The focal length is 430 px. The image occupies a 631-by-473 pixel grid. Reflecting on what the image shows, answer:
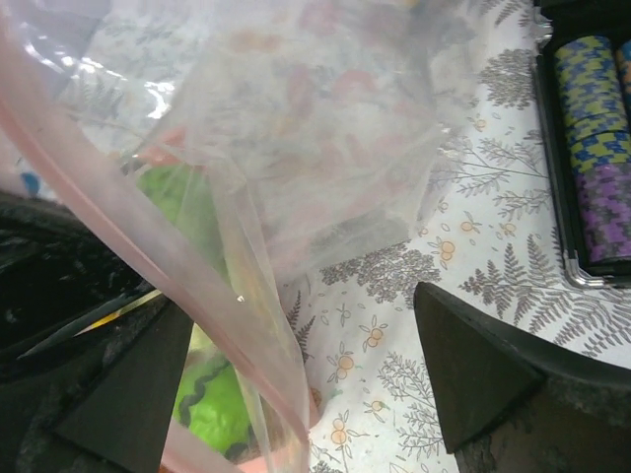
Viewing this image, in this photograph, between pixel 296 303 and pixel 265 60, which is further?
pixel 265 60

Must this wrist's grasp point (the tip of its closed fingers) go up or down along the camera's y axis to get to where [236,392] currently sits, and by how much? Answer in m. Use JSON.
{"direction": "down", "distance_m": 0.100}

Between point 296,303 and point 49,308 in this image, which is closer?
point 49,308

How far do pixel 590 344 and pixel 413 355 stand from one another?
0.425 ft

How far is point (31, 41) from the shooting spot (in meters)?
0.604

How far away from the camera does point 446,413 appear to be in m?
0.122

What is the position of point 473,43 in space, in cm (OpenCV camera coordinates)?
(15.0, -18.4, 40.9)

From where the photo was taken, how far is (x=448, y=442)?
0.397 ft

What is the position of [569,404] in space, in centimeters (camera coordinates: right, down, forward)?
(3.8, 2.5, 6.4)

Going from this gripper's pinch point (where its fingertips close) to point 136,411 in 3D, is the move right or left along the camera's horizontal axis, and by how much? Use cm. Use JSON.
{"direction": "left", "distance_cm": 3.9}

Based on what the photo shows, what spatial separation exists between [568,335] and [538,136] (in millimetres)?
167

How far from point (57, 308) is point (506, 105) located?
1.277 ft

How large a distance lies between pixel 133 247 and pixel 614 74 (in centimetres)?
36.9

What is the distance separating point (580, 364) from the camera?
3.19 inches

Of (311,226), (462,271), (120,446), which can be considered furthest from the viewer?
(311,226)

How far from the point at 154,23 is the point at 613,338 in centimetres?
61.3

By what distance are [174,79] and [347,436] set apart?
1.459 feet

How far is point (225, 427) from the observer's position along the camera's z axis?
0.315 m

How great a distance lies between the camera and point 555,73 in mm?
347

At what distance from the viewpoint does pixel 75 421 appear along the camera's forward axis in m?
0.075

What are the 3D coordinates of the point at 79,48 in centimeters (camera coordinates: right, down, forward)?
(-33.7, -26.8, 59.7)

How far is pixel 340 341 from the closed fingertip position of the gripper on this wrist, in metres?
0.239

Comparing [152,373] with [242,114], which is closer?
[152,373]

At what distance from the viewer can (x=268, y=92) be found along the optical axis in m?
0.470

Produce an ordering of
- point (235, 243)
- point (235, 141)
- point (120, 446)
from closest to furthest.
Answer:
point (120, 446)
point (235, 243)
point (235, 141)

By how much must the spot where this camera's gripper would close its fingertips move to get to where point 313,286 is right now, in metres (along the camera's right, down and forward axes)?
(0.002, 0.026, 0.247)

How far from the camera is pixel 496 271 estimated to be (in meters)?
0.351
